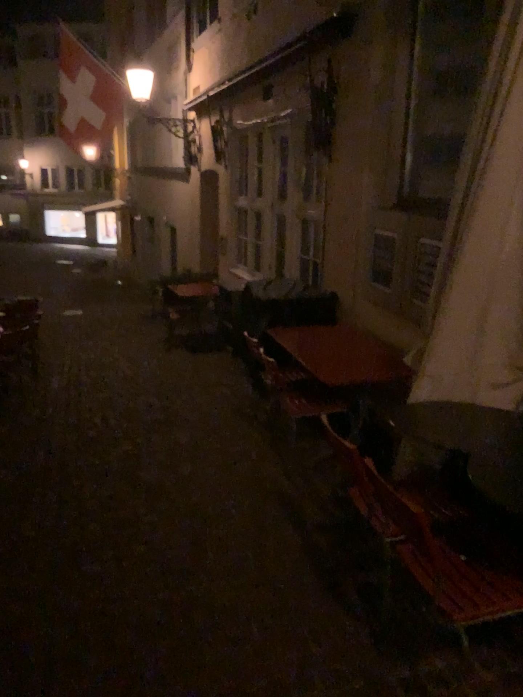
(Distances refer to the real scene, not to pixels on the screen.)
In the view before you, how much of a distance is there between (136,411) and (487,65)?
363 centimetres

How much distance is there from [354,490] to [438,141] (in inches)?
103

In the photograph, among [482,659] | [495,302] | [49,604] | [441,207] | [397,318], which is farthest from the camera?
[397,318]

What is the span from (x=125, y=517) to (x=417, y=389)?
1717 millimetres

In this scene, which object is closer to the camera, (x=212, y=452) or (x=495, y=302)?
(x=495, y=302)

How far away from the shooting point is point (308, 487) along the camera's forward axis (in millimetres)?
3523

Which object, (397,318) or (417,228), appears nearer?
(417,228)

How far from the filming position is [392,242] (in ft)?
14.1

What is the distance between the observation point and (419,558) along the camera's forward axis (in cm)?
198

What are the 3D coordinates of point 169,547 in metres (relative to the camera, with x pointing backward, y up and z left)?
(-2.91, -1.02, 0.45)

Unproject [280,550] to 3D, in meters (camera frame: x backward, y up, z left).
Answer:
(-2.84, -1.02, -0.10)

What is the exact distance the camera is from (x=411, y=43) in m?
4.18

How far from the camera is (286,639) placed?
2227 millimetres

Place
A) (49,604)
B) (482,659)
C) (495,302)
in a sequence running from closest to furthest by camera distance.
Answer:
(482,659)
(49,604)
(495,302)

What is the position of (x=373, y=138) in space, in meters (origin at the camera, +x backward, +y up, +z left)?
(-4.84, 1.67, -0.93)

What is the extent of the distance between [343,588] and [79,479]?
1.93 metres

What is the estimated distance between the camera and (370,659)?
212 cm

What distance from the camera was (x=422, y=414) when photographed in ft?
8.23

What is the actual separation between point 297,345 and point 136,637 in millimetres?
2483

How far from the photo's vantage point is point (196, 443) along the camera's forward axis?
427cm

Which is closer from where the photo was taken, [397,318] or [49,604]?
[49,604]

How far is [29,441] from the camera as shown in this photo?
4395mm

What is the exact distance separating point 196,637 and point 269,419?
2451 millimetres
